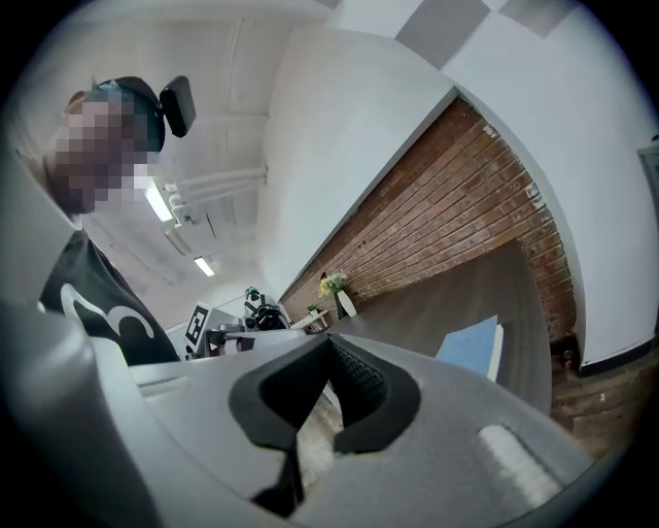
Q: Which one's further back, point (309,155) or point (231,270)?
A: point (231,270)
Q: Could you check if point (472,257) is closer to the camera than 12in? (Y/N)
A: N.
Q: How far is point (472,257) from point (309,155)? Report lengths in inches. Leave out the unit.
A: 50.8
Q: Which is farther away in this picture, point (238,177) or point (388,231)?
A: point (238,177)
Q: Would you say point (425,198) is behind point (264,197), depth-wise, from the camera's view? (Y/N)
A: N.
